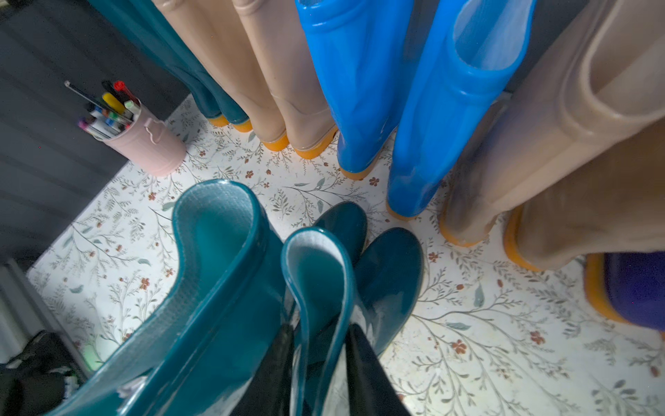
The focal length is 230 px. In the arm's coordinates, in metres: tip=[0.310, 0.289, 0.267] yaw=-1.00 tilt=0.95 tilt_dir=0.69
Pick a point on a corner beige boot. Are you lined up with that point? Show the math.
Corner beige boot: pixel (590, 96)
Where the gripper would land if it went straight down: (353, 335)
Offset right in the image ≈ 0.123 m
Offset up in the image ≈ 0.090 m
Image right, in the arm's axes = (cos(yaw), sin(yaw)) = (cos(-1.00), sin(-1.00)) = (0.540, -0.841)
Image up, in the arm's axes = (-sin(yaw), cos(yaw)) = (0.841, 0.540)
Move = offset right × image right + offset up × image up = 0.123 × (0.540, -0.841) + 0.090 × (0.841, 0.540) = (0.142, -0.055) m
New position = tip + move = (0.310, 0.289) + (0.142, -0.055) = (0.452, 0.234) m
Length of the move = √(0.142² + (-0.055)²) = 0.152 m
Lined up (within 0.02 m)? 0.152 ≥ 0.02, so no
